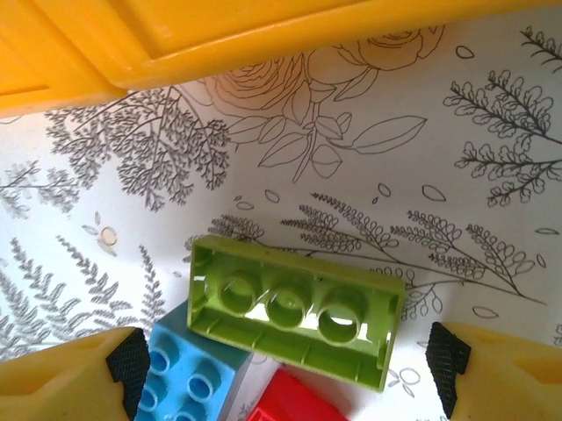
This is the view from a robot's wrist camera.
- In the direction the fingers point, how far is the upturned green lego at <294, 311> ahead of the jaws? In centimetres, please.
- About 1.3 cm, forward only.
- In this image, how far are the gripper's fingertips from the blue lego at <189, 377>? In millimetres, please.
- The fingertips are 38 mm from the blue lego at <189, 377>.
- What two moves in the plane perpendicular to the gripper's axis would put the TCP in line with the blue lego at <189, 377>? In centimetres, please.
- To center the blue lego at <189, 377> on the tool axis, the gripper moves 3.1 cm to the left and 2.1 cm down.
